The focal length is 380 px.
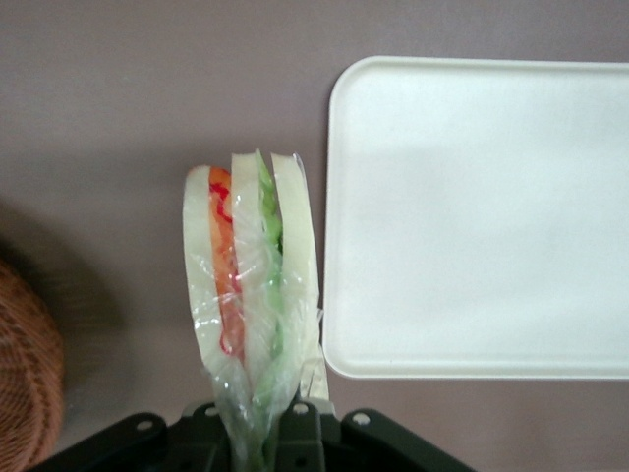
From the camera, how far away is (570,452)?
394 mm

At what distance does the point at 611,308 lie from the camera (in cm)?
33.7

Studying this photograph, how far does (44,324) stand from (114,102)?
0.586 feet

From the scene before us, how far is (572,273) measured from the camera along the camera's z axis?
0.326 metres

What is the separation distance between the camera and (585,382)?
36.5 cm

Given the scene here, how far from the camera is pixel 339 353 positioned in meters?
0.346

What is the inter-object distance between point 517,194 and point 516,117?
0.059m

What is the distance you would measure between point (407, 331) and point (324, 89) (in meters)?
0.215

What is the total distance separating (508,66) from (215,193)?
247 mm

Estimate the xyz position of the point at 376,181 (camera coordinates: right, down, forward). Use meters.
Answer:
(0.046, -0.046, 0.296)

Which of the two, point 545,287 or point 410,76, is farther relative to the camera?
point 545,287

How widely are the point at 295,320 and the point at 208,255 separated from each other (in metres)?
0.035

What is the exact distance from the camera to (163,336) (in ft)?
1.124

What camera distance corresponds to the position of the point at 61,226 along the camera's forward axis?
12.10 inches

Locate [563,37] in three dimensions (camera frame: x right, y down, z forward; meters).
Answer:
(0.173, -0.142, 0.266)

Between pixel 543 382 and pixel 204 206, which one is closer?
pixel 204 206

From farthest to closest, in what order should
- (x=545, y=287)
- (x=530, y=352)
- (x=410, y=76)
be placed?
(x=530, y=352)
(x=545, y=287)
(x=410, y=76)

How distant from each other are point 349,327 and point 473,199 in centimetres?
15.0

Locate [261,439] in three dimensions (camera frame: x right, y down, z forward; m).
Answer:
(-0.016, 0.056, 0.107)

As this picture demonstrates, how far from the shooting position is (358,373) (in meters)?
0.352

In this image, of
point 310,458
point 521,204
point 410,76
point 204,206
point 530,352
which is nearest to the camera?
point 310,458

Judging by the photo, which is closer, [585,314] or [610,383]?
[585,314]

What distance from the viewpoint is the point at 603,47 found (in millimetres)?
268
